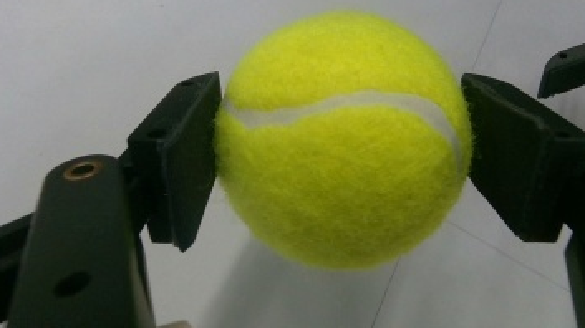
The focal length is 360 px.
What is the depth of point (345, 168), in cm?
8.0
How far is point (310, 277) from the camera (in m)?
0.161
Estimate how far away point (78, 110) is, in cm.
18.0
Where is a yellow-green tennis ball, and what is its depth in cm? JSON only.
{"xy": [343, 148], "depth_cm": 7.9}
